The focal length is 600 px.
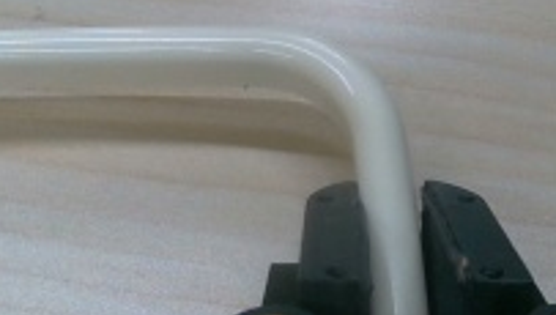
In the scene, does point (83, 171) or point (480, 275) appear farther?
point (83, 171)

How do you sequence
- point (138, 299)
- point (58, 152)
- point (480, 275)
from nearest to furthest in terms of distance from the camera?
1. point (480, 275)
2. point (138, 299)
3. point (58, 152)

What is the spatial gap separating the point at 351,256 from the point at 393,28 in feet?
0.279

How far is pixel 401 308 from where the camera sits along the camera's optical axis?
0.081 metres

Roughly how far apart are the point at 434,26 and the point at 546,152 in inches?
1.67

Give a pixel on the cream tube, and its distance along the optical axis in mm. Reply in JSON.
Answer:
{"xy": [97, 56], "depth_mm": 133}

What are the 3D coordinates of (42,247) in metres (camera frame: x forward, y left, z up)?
(0.124, 0.047, -0.018)

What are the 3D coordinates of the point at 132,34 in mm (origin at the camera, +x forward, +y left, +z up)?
(134, 31, 27)

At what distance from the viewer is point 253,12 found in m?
0.153

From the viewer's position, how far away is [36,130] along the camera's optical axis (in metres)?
0.140

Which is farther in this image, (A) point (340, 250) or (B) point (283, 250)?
(B) point (283, 250)

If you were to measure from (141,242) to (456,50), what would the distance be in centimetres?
8.4

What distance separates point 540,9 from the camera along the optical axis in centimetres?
14.4

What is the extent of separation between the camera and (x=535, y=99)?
5.15 inches

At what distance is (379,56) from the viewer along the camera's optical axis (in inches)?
5.57

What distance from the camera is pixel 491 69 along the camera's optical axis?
136 millimetres

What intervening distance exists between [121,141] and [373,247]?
0.071 m

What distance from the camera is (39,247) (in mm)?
124
